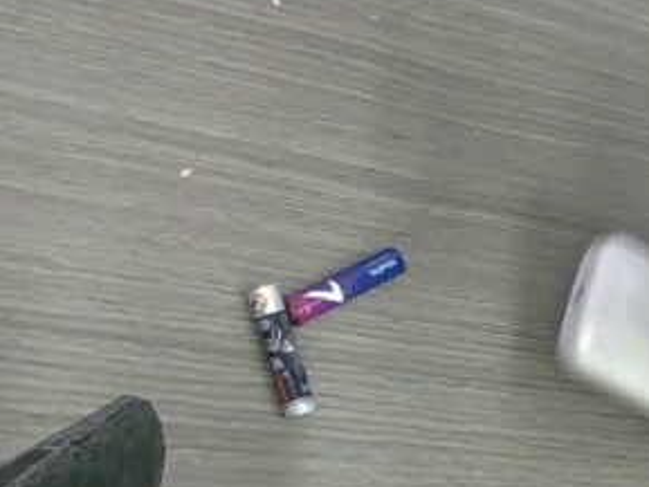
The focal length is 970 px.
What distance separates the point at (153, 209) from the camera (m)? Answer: 0.316 m
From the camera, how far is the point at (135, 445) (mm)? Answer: 139 mm
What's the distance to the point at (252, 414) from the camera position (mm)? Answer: 308 mm
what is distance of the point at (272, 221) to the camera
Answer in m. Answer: 0.327 m
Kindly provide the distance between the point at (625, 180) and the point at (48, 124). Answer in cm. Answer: 21.4 cm
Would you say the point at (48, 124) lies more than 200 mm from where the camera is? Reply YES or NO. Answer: YES
